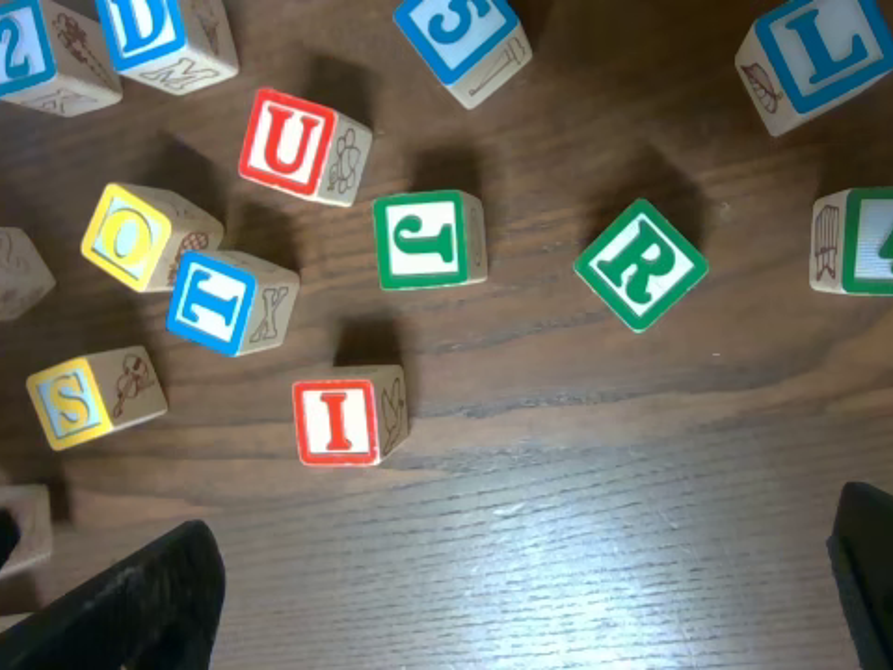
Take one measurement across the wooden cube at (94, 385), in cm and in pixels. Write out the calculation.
Actual size ≈ 3.0 cm
Edge pixels: (84, 355), (110, 433)
Apparent size = √((110 − 84)² + (433 − 355)²) = 82 px
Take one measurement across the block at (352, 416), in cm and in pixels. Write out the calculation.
Actual size ≈ 3.9 cm
Edge pixels: (297, 420), (408, 414)
Apparent size = √((408 − 297)² + (420 − 414)²) = 111 px
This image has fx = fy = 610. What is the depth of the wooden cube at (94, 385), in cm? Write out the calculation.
Depth = focal length × actual size / apparent size = 610 × 3.0 / 82 = 22.3 cm
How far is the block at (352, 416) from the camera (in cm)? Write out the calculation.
Depth = focal length × actual size / apparent size = 610 × 3.9 / 111 = 21.4 cm
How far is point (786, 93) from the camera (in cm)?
17.0
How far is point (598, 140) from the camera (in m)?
0.209
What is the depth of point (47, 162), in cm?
25.0
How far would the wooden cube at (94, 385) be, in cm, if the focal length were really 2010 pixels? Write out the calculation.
Depth = focal length × actual size / apparent size = 2010 × 3.0 / 82 = 73.5 cm
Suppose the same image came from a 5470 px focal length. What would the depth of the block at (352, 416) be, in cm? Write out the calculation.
Depth = focal length × actual size / apparent size = 5470 × 3.9 / 111 = 192.2 cm
